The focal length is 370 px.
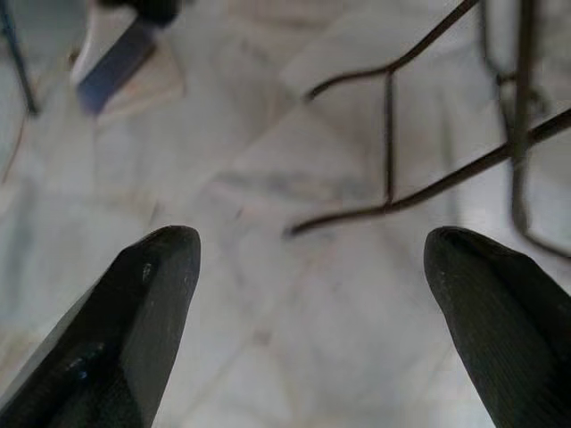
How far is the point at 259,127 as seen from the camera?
966 mm

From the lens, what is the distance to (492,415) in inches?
2.85

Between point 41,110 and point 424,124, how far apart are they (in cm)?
104.1

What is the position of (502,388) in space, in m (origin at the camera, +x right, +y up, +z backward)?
(0.040, -0.033, -0.068)

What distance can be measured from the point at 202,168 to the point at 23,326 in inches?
20.38

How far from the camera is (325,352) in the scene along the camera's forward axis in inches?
28.21

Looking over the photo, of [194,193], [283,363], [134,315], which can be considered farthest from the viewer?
[194,193]

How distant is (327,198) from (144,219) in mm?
434

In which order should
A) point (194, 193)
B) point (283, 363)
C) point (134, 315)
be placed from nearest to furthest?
point (134, 315) < point (283, 363) < point (194, 193)

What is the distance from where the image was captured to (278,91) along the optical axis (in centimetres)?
102.9

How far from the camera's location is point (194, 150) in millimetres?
929

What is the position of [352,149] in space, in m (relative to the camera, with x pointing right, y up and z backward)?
(0.164, 0.162, -0.934)

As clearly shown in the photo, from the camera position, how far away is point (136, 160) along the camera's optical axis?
91.3 cm

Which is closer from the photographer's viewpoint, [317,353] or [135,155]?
[317,353]

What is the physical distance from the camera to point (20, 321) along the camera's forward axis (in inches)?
30.66

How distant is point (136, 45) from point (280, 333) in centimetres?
82.0

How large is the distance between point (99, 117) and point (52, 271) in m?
0.425

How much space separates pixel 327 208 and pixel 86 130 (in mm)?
669

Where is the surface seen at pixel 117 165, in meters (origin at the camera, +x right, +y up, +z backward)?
(-0.431, 0.117, -0.907)

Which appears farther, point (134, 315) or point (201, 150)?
point (201, 150)

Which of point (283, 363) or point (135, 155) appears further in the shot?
point (135, 155)

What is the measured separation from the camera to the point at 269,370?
0.698 metres

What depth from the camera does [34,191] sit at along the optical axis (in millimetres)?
879
